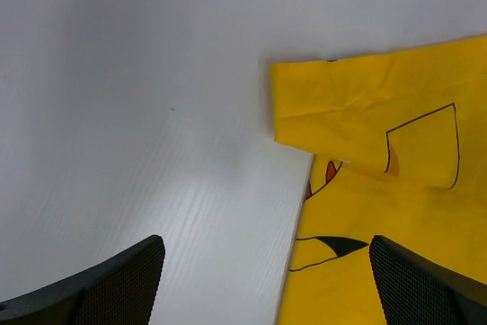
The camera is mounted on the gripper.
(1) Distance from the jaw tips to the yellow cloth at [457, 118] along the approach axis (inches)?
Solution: 8.2 inches
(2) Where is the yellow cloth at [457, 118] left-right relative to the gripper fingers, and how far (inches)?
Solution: right by 7.6 inches
